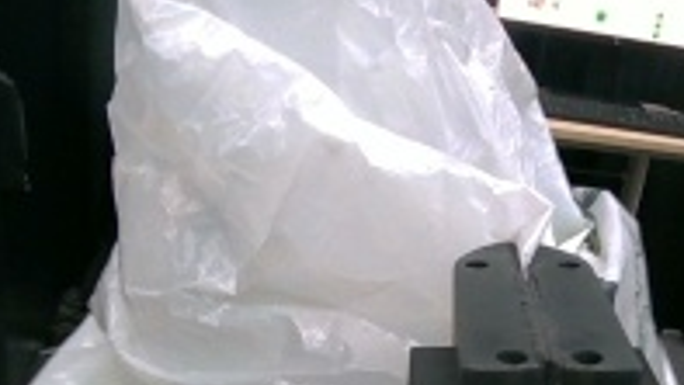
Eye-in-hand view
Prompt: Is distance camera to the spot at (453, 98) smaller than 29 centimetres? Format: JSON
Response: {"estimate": true}

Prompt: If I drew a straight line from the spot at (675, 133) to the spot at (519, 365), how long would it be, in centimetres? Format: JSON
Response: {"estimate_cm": 154.8}

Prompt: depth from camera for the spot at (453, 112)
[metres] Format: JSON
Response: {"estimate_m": 0.144}

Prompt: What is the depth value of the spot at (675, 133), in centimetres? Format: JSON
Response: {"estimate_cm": 147.2}

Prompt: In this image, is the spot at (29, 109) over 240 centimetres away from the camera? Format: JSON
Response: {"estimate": false}

